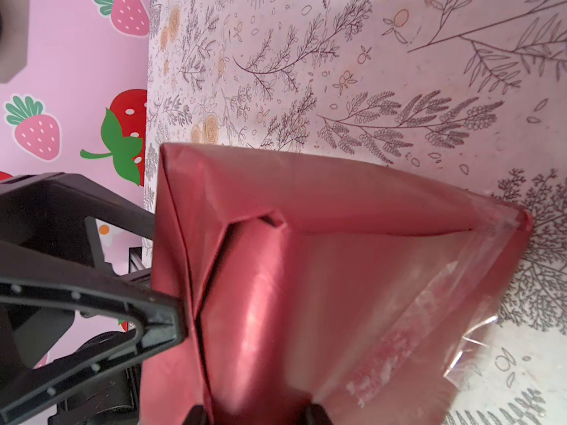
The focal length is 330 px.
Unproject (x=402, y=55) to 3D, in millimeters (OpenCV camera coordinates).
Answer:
(63, -79, 191)

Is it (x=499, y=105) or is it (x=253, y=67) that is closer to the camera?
(x=499, y=105)

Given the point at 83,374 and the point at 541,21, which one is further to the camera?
the point at 541,21

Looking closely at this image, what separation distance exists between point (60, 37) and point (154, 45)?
15.4 centimetres

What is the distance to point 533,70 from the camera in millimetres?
146

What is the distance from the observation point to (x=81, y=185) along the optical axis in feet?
0.484

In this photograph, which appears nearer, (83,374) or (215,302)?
(215,302)

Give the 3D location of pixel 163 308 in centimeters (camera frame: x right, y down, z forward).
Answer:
(-3.8, 2.8, 9.8)

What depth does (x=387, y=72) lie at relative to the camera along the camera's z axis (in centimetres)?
19.7

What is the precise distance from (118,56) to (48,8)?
110 mm

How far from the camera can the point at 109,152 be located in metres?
0.588

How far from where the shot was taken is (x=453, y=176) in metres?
0.169

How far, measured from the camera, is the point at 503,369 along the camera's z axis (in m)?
0.151

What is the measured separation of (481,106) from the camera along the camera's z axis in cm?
16.0

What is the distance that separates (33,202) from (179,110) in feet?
1.067

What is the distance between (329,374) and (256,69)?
268 millimetres

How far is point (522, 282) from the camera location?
146mm

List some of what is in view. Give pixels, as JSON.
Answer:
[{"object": "paper", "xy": [328, 280]}]
